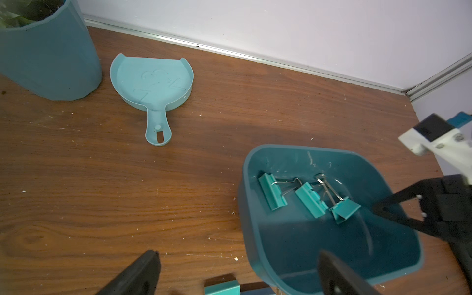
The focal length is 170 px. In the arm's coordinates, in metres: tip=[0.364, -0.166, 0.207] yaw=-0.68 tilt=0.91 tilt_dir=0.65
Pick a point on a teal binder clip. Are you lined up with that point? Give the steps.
Teal binder clip: at (345, 208)
Where the gripper would land, going straight down: (201, 239)
Error right in the image ≈ 0.234 m
Error up in the image ≈ 0.045 m
Image right, in the arm's axes = (cos(yaw), sin(yaw)) = (cos(-0.68), sin(-0.68)) = (0.778, -0.629)
Image up, in the arm's axes = (-sin(yaw), cos(yaw)) = (0.629, 0.778)
Move = error right * image right + error up * image up = 0.234 * (0.778, -0.629) + 0.045 * (0.629, 0.778) = (0.210, -0.112) m
Goal = tip + move = (0.364, -0.166) + (0.210, -0.112) = (0.574, -0.278) m
Length of the move = sqrt(0.210^2 + (-0.112)^2) = 0.238 m
Lined up (within 0.02 m)? 0.238 >= 0.02, so no
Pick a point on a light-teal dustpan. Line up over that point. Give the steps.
Light-teal dustpan: at (151, 83)
Where the gripper would land, going straight down: (201, 239)
Error right in the image ≈ -0.118 m
Error up in the image ≈ 0.261 m
Image right, in the arm's axes = (cos(yaw), sin(yaw)) = (cos(-0.68), sin(-0.68)) = (0.778, -0.629)
Image up, in the arm's axes = (-sin(yaw), cos(yaw)) = (0.629, 0.778)
Move = error right * image right + error up * image up = -0.118 * (0.778, -0.629) + 0.261 * (0.629, 0.778) = (0.072, 0.277) m
Goal = tip + move = (0.364, -0.166) + (0.072, 0.277) = (0.436, 0.111) m
Length of the move = sqrt(0.072^2 + 0.277^2) = 0.286 m
Lined up before moving (within 0.02 m)? 0.286 >= 0.02, so no
